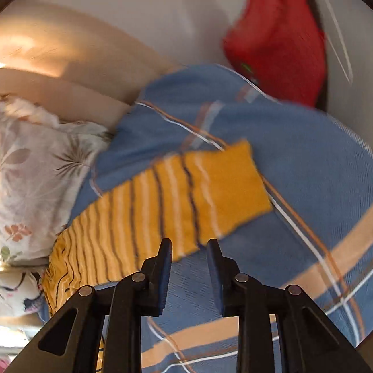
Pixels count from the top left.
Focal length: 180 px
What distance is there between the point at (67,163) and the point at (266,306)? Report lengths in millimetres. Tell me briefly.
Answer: Close to 367 millimetres.
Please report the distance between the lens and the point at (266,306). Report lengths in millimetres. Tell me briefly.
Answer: Maybe 52 millimetres.
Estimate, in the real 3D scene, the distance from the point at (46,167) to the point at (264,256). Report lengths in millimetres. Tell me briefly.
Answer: Around 382 millimetres, point to point.
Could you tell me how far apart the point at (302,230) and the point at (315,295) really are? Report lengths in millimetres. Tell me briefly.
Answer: Around 73 millimetres.
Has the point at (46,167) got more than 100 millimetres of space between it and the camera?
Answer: Yes.
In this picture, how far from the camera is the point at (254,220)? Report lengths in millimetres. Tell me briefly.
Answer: Looks like 178 millimetres.
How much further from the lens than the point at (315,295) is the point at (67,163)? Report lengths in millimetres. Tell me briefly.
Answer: The point at (67,163) is farther by 170 millimetres.
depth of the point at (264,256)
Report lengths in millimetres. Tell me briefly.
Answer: It's roughly 161 millimetres from the lens.
